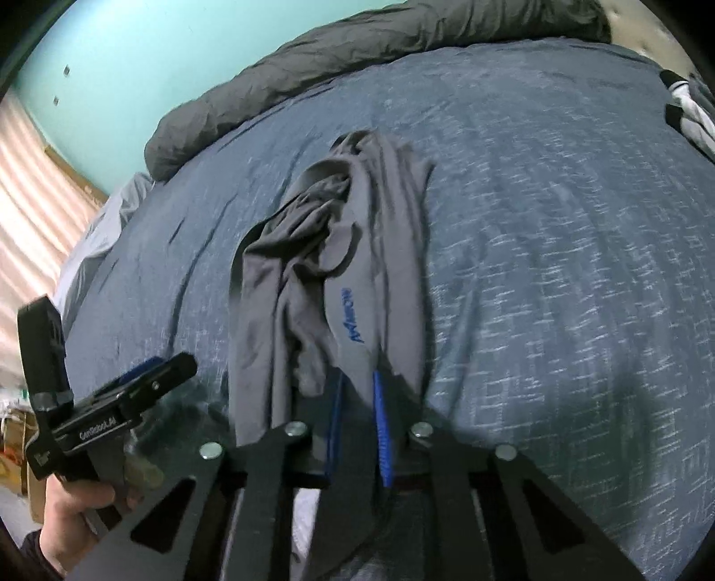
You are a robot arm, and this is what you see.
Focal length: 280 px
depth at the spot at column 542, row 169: 15.5 cm
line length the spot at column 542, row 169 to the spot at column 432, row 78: 35.5 cm
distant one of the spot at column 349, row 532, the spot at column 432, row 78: the spot at column 432, row 78
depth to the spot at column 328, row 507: 10.4 cm
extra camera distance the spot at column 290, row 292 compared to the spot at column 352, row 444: 4.6 cm
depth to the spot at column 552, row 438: 8.4 cm
